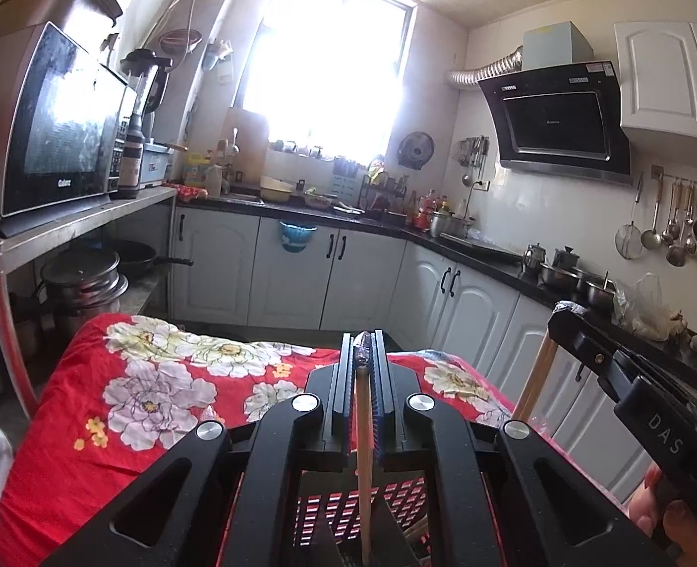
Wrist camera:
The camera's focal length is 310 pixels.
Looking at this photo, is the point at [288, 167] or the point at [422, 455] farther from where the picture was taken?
The point at [288, 167]
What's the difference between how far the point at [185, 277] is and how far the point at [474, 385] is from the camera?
0.80 m
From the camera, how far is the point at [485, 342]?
1.14 m
